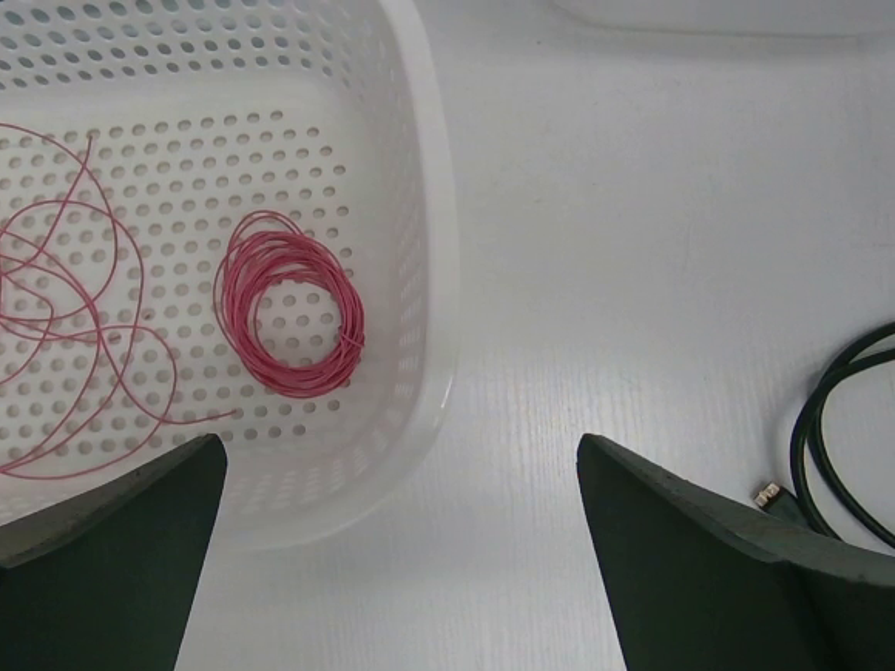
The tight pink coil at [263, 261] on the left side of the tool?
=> Yes
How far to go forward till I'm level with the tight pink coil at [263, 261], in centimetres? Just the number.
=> 15
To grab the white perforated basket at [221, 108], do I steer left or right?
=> left
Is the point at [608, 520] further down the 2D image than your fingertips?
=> Yes
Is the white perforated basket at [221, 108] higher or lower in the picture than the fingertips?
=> Higher
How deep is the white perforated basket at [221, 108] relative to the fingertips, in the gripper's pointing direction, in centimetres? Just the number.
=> 22
